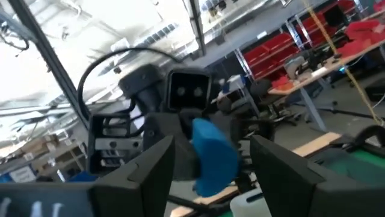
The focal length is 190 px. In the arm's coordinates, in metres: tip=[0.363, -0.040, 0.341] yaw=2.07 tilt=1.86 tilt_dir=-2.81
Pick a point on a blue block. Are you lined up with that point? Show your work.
Blue block: at (212, 153)
Spot straight below the gripper: (213, 144)
Error right in the image ≈ -0.003 m
Error up in the image ≈ 0.001 m
Image right, in the arm's axes = (cos(yaw), sin(yaw)) = (cos(2.07), sin(2.07)) = (-0.479, 0.878)
Image up, in the arm's axes = (-sin(yaw), cos(yaw)) = (-0.878, -0.479)
Move = error right * image right + error up * image up = -0.003 * (-0.479, 0.878) + 0.001 * (-0.878, -0.479) = (0.001, -0.003) m
Goal = tip + move = (0.363, -0.040) + (0.001, -0.003) = (0.364, -0.043) m
Length of the move = sqrt(0.001^2 + (-0.003)^2) = 0.003 m
Lined up (within 0.02 m)? 0.003 < 0.02, so yes
